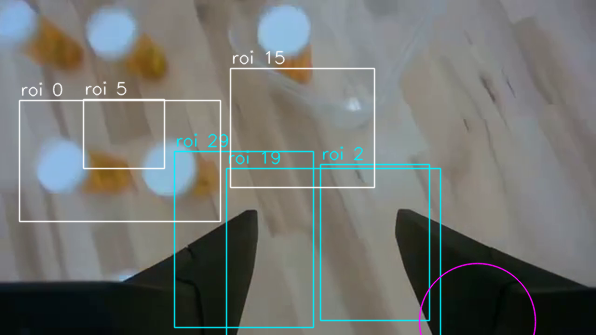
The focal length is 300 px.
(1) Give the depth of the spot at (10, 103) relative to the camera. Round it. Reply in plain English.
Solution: Estimated at 34 centimetres.
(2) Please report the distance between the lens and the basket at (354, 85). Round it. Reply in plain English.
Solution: Looks like 31 centimetres.
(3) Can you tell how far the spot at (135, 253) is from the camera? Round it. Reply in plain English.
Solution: That's 31 centimetres.
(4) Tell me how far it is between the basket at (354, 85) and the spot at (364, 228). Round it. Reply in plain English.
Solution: I'd say 15 centimetres.
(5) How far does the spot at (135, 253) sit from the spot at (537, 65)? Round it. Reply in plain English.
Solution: Around 45 centimetres.
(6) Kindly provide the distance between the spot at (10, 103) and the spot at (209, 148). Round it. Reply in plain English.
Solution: 24 centimetres or so.
